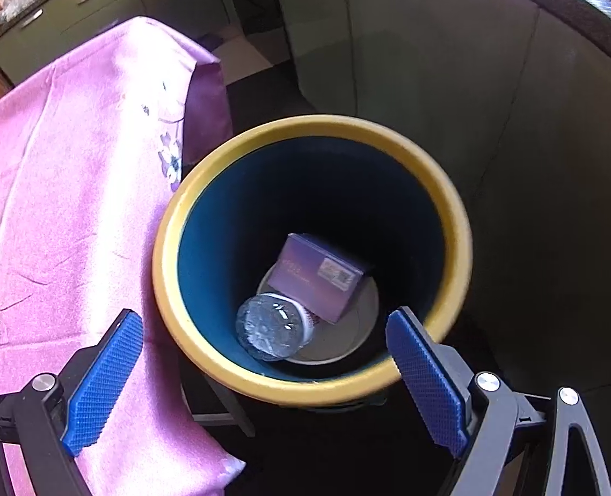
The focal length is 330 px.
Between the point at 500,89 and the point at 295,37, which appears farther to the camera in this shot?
the point at 295,37

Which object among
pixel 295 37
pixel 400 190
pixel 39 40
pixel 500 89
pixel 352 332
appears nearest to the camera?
pixel 400 190

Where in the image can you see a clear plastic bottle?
(272, 326)

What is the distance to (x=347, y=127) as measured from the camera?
0.27m

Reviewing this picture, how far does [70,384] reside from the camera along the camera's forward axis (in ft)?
0.21

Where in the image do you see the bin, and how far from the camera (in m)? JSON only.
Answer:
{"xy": [318, 388], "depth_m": 0.179}

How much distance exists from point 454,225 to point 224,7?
1900 millimetres

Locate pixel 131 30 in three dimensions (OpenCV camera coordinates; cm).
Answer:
(-21.7, -28.4, 31.8)

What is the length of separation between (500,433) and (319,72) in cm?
105.5

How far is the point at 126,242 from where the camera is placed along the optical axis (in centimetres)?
19.3

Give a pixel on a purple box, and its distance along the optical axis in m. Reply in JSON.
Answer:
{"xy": [318, 275], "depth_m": 0.292}

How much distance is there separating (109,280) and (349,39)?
739 mm

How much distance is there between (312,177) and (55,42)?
1.83m

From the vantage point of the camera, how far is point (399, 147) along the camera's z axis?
9.84 inches

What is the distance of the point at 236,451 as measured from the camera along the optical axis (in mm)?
705

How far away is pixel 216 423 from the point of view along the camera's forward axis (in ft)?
2.29

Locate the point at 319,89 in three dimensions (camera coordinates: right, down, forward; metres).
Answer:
(0.058, -0.525, 1.016)

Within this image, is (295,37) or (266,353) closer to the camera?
(266,353)

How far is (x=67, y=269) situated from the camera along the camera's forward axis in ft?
0.59

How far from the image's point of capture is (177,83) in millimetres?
315
